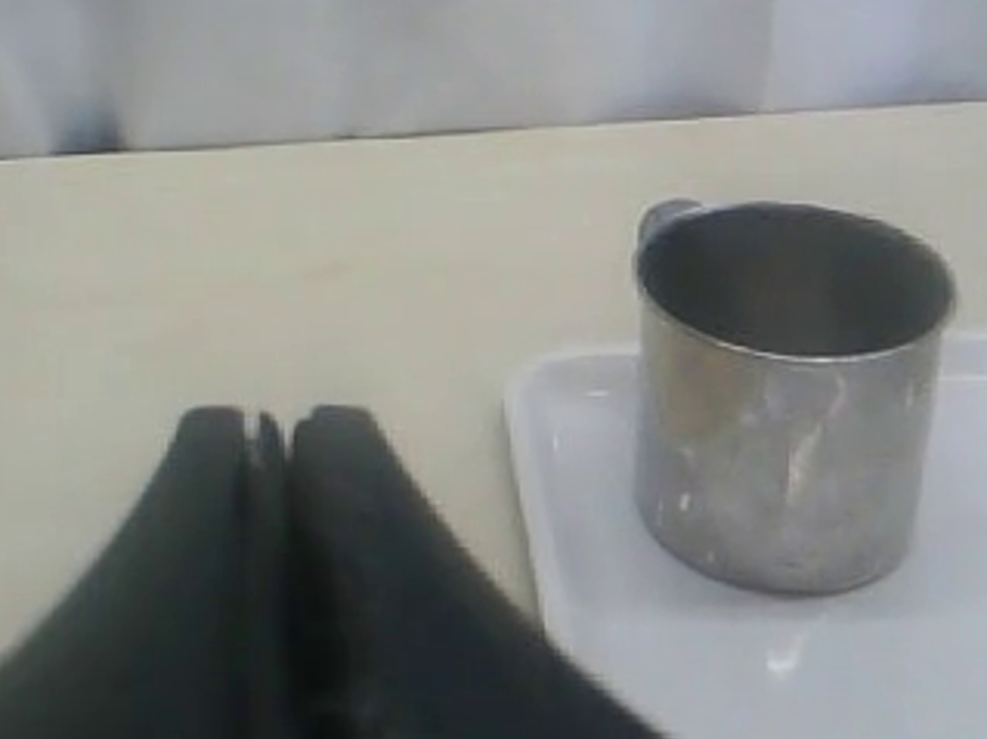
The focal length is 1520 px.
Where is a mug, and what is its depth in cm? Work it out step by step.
Position in the image: (793, 320)
Edge pixels: (795, 205), (795, 592)
Apparent size = 592 - 205 = 387 px
Physical size: about 11.3 cm
Depth = focal length * physical size / apparent size = 1520 * 11.3 / 387 = 44.4 cm
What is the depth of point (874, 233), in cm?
44.4
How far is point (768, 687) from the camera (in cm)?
40.0
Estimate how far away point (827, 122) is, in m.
0.719
